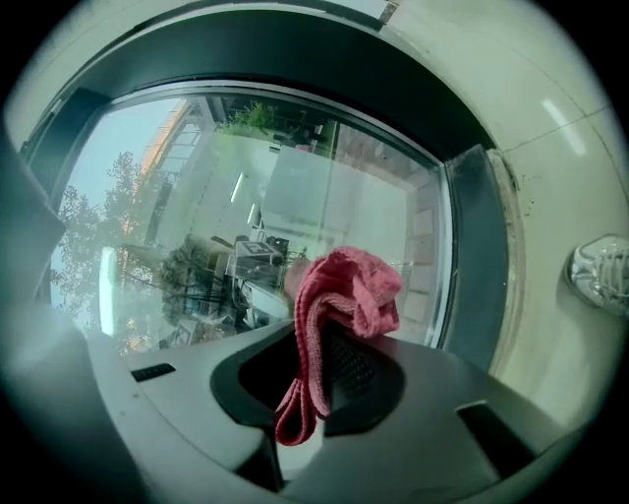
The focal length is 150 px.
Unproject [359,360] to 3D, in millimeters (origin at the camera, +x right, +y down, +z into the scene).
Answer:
(23, 57, 66)

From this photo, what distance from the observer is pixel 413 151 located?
19.2 cm

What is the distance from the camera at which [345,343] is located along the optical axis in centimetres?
7.5

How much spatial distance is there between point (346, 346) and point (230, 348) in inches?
2.37

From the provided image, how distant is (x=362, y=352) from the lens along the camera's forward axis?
64 mm

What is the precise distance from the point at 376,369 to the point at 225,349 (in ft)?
0.229

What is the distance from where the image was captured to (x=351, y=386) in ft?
0.215

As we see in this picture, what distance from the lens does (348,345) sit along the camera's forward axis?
0.073m

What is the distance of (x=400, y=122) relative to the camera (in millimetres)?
155

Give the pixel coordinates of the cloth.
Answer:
[344,290]

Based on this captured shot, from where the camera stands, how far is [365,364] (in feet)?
0.201

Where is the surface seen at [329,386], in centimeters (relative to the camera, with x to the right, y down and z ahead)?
(1.0, 9.2, 8.1)

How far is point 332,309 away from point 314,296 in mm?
15

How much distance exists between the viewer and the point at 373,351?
0.062 m
